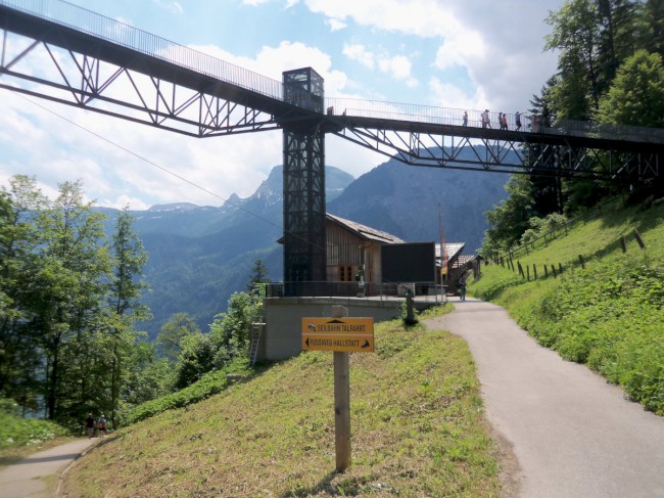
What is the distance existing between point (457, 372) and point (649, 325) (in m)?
4.58

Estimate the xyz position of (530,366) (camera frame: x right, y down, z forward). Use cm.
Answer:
(499, 295, 1074)

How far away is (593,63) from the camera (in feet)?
139

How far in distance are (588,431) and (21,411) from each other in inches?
959

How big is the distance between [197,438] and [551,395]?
1011cm

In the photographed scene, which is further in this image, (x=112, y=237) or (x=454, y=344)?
(x=112, y=237)

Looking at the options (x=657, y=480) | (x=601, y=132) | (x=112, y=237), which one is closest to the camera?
(x=657, y=480)

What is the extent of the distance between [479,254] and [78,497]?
174ft

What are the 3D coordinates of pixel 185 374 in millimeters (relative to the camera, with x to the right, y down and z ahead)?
(-12351, 10587, 36062)

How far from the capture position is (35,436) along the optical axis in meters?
17.4

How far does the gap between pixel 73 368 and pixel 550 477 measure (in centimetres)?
2730

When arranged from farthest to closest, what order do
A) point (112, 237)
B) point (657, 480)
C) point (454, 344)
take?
point (112, 237), point (454, 344), point (657, 480)

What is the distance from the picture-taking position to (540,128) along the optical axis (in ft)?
91.2

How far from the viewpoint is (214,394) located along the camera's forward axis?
22.7 metres

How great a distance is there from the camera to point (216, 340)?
127 ft

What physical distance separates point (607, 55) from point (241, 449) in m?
47.8

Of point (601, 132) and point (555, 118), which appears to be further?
point (555, 118)

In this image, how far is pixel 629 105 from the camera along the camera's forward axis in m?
29.4

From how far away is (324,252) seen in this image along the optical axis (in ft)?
86.9

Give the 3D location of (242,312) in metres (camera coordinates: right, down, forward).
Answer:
(-8.71, 6.17, 41.69)

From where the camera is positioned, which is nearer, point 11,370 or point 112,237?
point 11,370

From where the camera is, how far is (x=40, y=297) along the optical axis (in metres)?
23.1

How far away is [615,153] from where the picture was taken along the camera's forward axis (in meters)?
31.3
